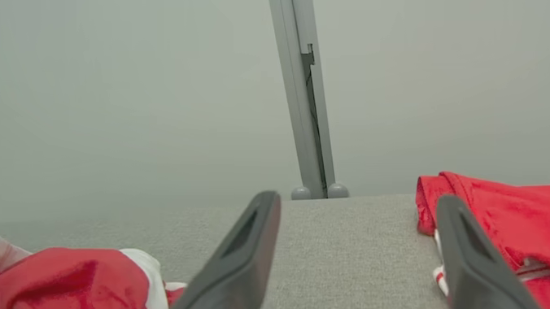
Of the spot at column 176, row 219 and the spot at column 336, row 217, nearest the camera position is the spot at column 336, row 217.
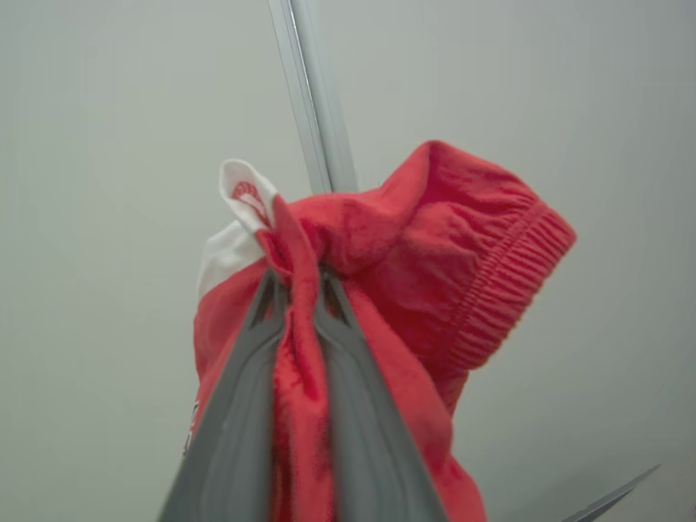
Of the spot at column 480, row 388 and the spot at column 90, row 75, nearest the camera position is the spot at column 90, row 75.
